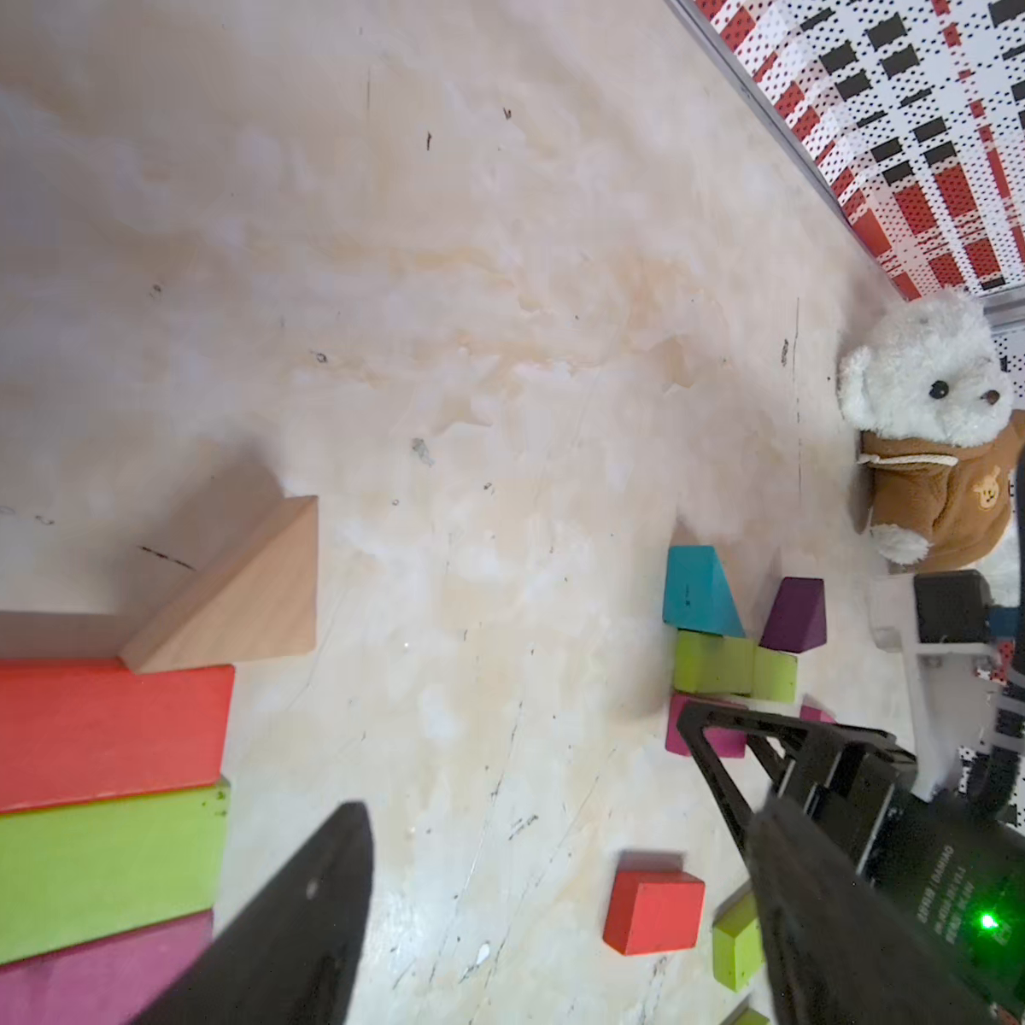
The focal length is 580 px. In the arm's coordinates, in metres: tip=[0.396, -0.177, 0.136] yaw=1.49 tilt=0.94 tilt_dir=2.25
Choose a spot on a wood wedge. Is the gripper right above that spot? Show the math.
Wood wedge: at (239, 594)
Spot straight below the gripper: (289, 715)
Error right in the picture ~ -0.025 m
Error up in the picture ~ 0.036 m
Picture right, in the arm's axes = (cos(yaw), sin(yaw)) = (cos(1.49), sin(1.49)) = (0.081, 0.997)
Picture up, in the arm's axes = (-sin(yaw), cos(yaw)) = (-0.997, 0.081)
Move = error right * picture right + error up * picture up = -0.025 * (0.081, 0.997) + 0.036 * (-0.997, 0.081) = (-0.038, -0.022) m
New position = tip + move = (0.396, -0.177) + (-0.038, -0.022) = (0.358, -0.199) m
Distance to move = sqrt((-0.038)**2 + (-0.022)**2) = 0.044 m
Lined up (within 0.02 m)? 0.044 >= 0.02, so no
